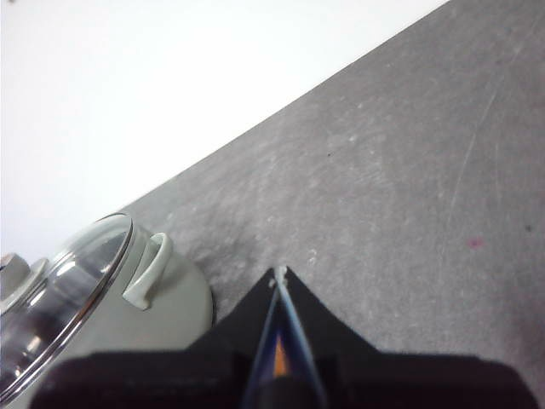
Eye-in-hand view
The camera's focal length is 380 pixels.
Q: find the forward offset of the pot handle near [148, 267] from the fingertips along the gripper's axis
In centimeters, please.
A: ~16.8 centimetres.
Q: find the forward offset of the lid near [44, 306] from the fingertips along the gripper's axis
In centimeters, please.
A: ~22.6 centimetres.
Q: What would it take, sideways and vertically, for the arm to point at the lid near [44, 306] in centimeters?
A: Left 24.8 centimetres, then down 17.7 centimetres.
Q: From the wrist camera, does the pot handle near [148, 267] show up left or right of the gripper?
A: Left.
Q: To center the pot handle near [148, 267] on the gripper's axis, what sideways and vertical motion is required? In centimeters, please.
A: Left 11.0 centimetres, then down 9.6 centimetres.
